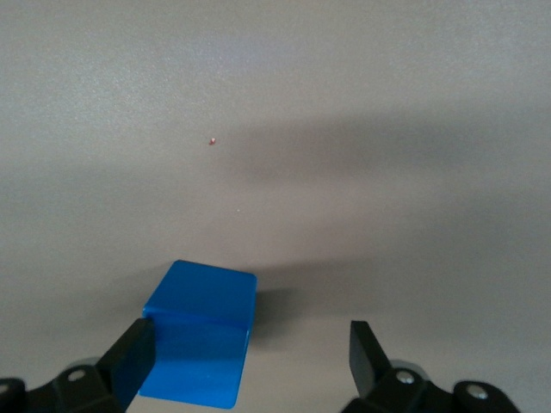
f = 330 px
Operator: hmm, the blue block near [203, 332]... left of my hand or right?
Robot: Confirmed: left.
